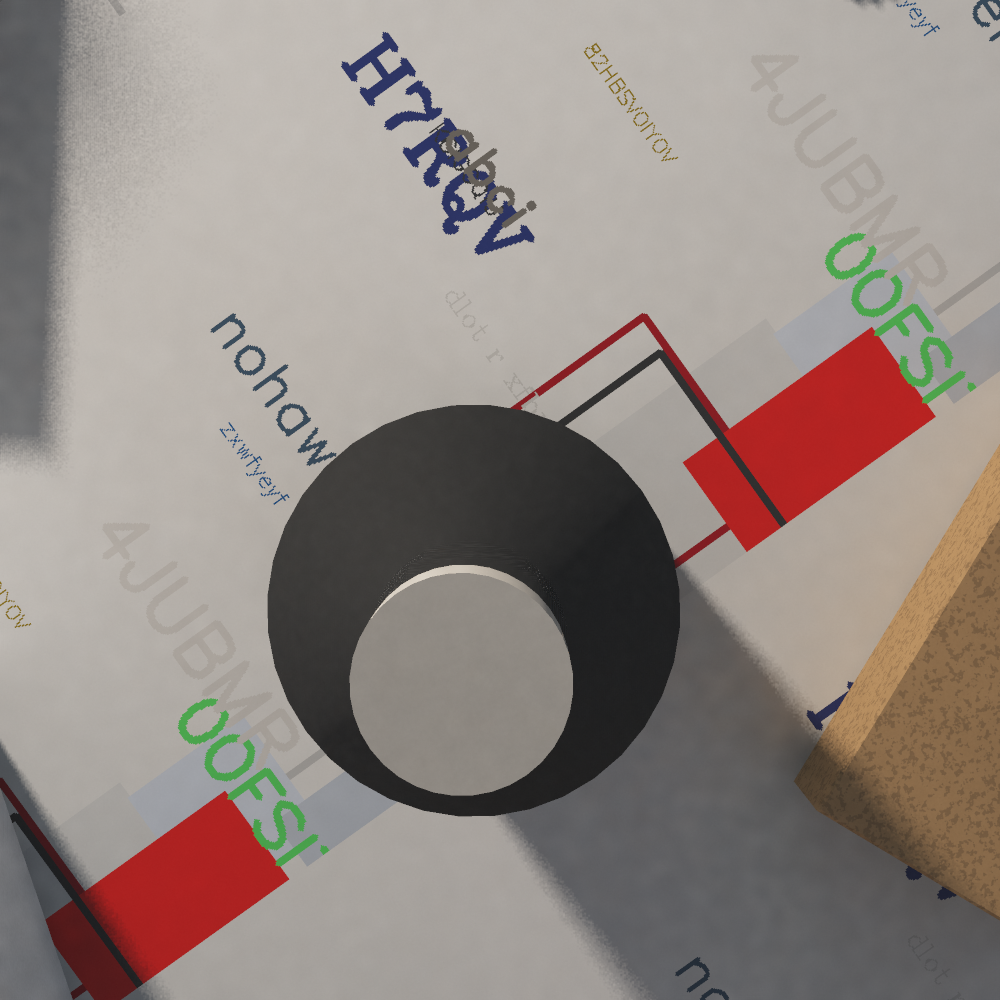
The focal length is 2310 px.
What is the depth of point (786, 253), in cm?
60.7
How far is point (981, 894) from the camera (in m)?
0.57
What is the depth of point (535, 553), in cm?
37.6
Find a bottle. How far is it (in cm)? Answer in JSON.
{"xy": [472, 620], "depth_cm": 30.9}
